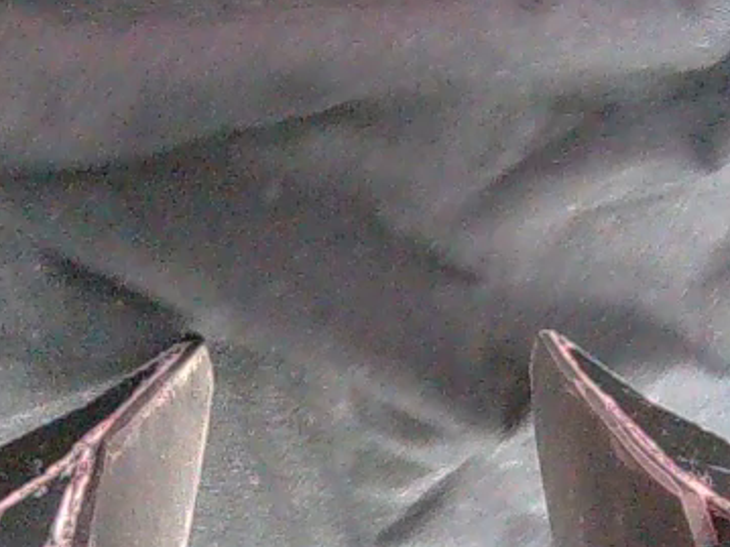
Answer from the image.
In terms of distance to the camera, which is greater: point (143, 525) or point (513, 501)?
[A] point (143, 525)
[B] point (513, 501)
Answer: [B] point (513, 501)
In terms of distance to the camera, which is greater: point (224, 539) or point (295, 304)?
[A] point (224, 539)
[B] point (295, 304)
Answer: [A] point (224, 539)
In terms of distance to the camera, which is greater: point (462, 476) or point (369, 261)?
[A] point (369, 261)
[B] point (462, 476)
Answer: [B] point (462, 476)
How far into the scene is point (190, 208), counting from the camera?
[A] 43 mm
[B] 64 mm
[C] 139 mm
[D] 94 mm
Answer: [C] 139 mm
